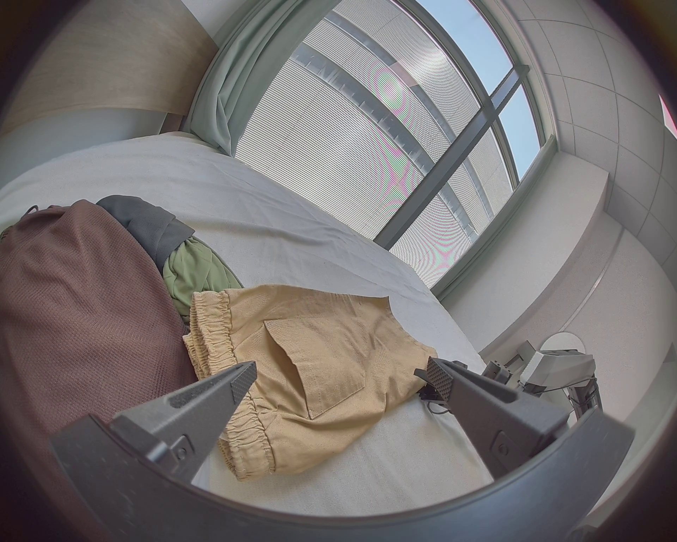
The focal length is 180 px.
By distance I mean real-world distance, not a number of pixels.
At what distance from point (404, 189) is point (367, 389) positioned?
145.0 centimetres

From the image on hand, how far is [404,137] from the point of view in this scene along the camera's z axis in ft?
3.497

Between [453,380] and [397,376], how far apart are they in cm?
26.1

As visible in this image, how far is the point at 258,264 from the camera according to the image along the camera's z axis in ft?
1.055

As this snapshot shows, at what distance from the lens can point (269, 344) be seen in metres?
0.182

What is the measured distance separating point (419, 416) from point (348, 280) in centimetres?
37.4

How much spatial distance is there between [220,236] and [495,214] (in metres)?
2.434

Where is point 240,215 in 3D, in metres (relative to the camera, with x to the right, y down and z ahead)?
(-0.239, -0.137, 0.402)

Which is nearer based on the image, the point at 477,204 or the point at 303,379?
the point at 303,379

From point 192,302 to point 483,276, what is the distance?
2.320 metres

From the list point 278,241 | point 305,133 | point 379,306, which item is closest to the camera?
point 278,241

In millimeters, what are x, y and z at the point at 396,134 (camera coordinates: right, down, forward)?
(400, -941, 1037)

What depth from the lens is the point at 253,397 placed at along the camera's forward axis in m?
0.121

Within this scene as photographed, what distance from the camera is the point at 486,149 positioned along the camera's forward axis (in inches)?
45.50

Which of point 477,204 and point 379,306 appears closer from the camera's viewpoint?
point 379,306

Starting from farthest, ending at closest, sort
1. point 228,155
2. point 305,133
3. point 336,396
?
point 305,133 → point 228,155 → point 336,396

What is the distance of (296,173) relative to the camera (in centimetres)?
103.4

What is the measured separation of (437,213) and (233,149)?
1572 mm

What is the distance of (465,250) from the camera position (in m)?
1.773

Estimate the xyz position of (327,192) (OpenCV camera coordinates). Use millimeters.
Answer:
(-77, -535, 1174)

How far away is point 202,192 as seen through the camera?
0.361 meters

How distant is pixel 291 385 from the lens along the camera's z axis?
0.151 meters

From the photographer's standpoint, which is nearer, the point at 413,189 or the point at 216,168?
the point at 216,168
